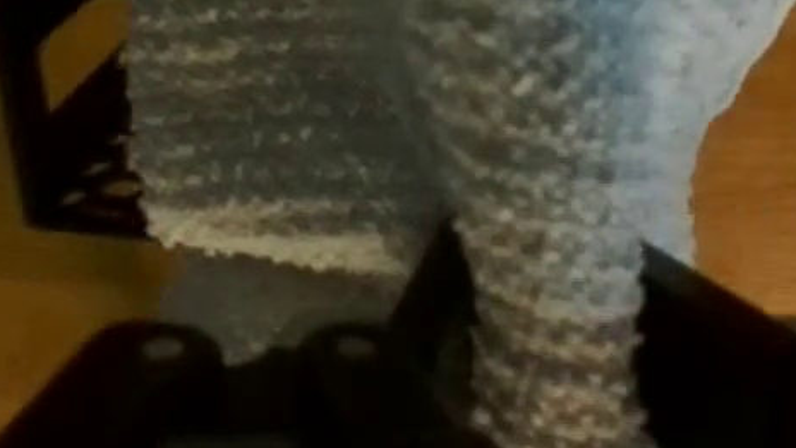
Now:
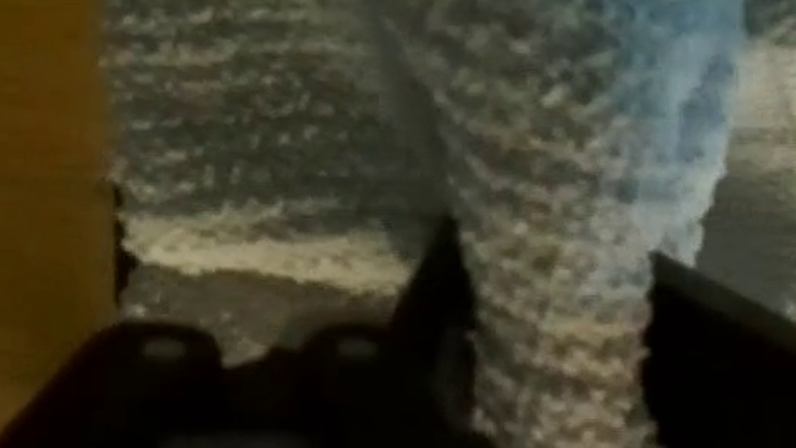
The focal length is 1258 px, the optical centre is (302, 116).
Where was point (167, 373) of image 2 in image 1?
on the gripper
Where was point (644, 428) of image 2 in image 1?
moved
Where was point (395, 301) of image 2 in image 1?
on the gripper
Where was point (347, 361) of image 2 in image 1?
on the gripper
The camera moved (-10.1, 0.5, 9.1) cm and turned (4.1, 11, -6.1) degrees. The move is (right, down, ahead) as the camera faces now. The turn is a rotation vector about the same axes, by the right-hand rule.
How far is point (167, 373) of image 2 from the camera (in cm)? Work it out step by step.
Match in image 1: it moves with the camera, so can't triangulate
Depth by eye ≈ 11.8 cm
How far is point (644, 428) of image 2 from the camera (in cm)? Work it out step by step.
Match in image 1: it moved, so can't triangulate
Depth by eye ≈ 14.9 cm
